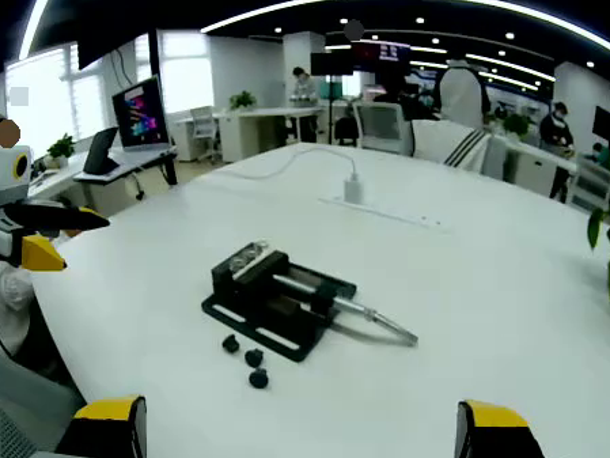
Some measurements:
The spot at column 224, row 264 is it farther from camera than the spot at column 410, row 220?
No.
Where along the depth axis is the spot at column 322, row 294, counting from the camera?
Around 11.6 in.
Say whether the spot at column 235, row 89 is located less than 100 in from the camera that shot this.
No.
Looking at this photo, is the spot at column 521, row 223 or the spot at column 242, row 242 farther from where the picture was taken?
That would be the spot at column 521, row 223.
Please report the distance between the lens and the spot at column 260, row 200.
I'd say 26.1 in.
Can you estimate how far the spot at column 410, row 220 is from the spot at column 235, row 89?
My estimate is 216.4 in.
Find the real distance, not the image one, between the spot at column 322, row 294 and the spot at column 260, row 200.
They're about 16.1 in apart.
